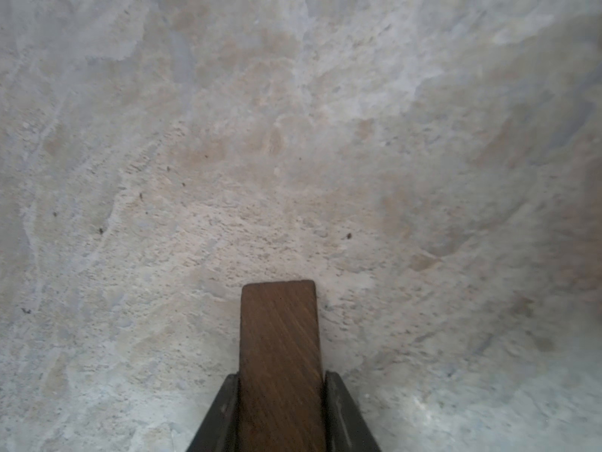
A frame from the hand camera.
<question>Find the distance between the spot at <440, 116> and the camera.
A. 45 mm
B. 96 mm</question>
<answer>B</answer>
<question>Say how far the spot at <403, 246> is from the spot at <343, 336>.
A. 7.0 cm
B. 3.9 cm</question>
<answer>B</answer>
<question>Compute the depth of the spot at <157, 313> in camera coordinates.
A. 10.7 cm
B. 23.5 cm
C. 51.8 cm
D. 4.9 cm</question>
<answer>A</answer>
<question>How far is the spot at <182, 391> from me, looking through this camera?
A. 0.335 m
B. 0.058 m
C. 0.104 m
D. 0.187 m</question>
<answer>C</answer>
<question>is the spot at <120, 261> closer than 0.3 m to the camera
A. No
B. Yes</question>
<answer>B</answer>
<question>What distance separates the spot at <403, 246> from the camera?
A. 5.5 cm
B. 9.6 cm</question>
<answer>B</answer>
